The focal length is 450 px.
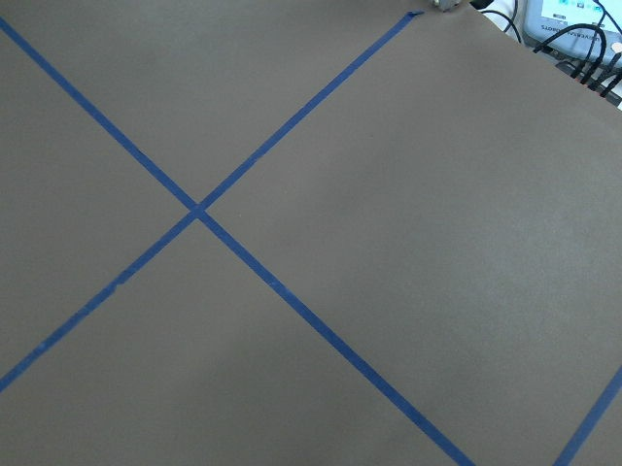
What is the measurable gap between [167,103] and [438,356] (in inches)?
15.08

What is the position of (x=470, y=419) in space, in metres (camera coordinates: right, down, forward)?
(0.137, 0.162, 0.387)

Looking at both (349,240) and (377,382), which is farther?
(349,240)

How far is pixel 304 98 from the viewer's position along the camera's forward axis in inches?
19.56

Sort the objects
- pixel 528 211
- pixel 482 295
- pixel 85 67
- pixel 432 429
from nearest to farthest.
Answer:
pixel 432 429
pixel 482 295
pixel 528 211
pixel 85 67

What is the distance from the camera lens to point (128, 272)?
429 millimetres

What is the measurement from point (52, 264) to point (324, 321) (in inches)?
10.45

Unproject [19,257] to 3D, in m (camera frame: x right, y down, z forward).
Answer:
(-0.282, 0.025, 0.433)

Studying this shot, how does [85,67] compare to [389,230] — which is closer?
[389,230]

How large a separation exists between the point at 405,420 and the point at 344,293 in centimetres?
12.2

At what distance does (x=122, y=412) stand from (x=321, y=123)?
338 millimetres

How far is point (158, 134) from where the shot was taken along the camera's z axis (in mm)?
481

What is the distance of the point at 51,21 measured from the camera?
532mm

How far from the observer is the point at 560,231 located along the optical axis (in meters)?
0.45

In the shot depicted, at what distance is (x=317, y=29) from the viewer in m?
0.53

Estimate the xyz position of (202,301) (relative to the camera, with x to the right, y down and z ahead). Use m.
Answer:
(-0.102, 0.065, 0.420)

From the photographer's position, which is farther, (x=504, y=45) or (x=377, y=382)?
(x=504, y=45)

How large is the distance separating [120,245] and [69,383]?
0.431 ft

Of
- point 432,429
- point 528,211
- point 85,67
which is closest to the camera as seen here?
point 432,429

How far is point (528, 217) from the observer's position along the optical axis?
1.478 feet

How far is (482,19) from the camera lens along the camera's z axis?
1.753 ft

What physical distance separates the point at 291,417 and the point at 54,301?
244mm

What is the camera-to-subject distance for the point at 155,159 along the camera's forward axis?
47.0cm
